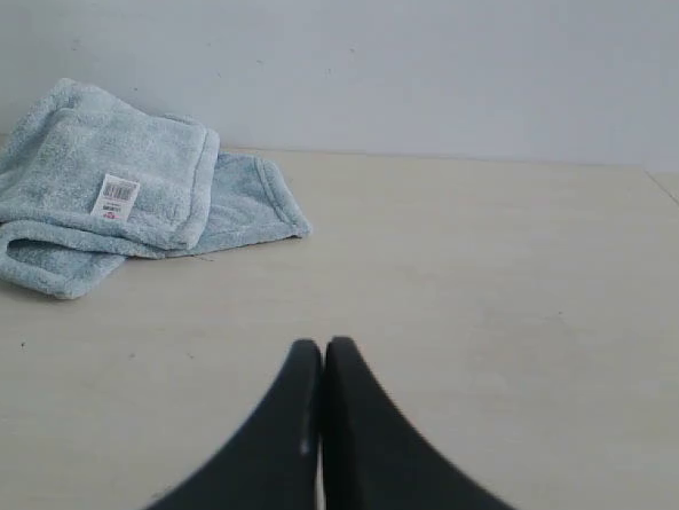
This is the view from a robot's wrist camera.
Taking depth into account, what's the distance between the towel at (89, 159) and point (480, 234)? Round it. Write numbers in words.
thirty-six centimetres
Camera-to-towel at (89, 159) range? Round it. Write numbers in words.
forty-eight centimetres
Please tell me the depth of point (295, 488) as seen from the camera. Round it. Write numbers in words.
seven centimetres
